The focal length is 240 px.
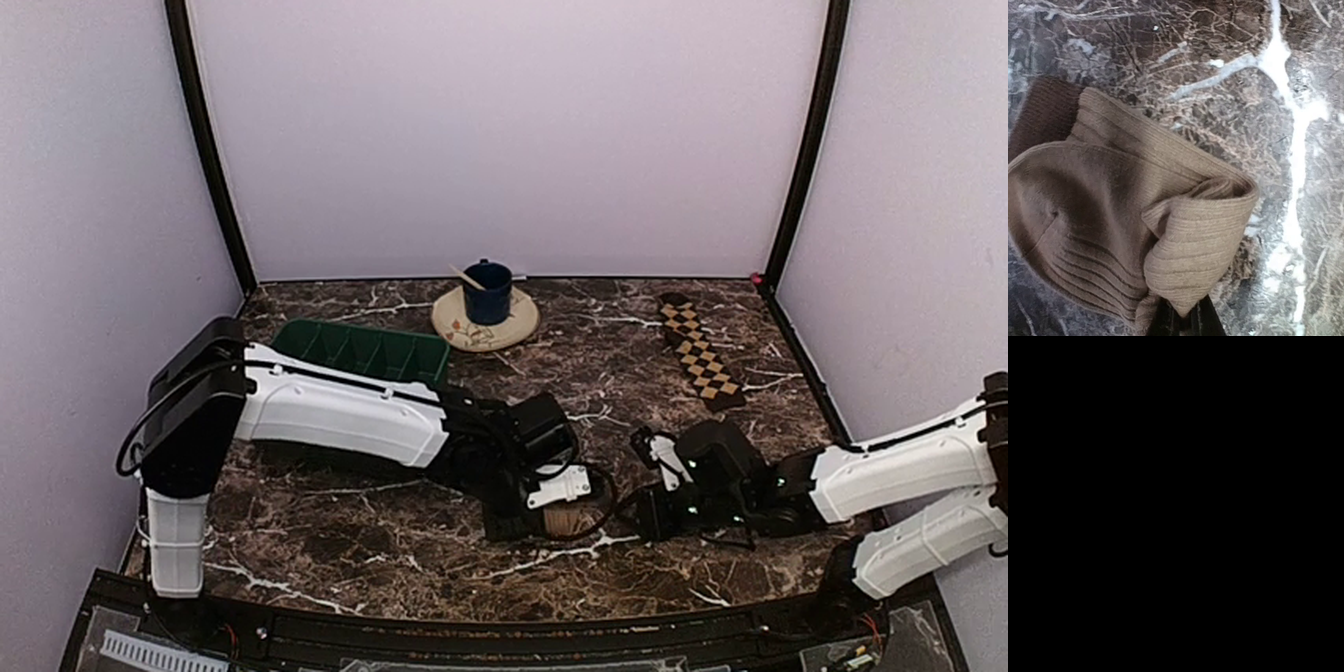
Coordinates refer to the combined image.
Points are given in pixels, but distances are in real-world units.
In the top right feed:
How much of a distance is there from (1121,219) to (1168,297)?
33 millimetres

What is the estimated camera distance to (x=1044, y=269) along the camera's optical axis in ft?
0.313

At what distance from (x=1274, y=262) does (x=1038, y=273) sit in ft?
0.366

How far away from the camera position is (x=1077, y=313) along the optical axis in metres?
0.111

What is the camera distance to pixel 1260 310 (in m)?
0.097

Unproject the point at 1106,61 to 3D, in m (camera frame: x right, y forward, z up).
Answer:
(-0.030, 0.094, 0.046)

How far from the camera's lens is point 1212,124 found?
9.1 centimetres

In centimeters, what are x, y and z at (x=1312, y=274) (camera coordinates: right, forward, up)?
(6.4, 9.2, -5.0)

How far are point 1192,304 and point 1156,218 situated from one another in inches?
1.29

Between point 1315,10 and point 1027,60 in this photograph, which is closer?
point 1315,10

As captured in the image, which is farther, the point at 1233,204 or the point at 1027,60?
the point at 1027,60

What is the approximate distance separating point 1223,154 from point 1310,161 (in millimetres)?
36

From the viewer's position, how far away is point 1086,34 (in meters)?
0.093

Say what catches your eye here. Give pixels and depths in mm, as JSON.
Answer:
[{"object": "tan sock", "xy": [1103, 211], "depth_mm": 89}]

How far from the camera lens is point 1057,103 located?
0.096 meters

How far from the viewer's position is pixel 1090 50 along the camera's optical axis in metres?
0.094

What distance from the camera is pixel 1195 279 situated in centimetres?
7.3
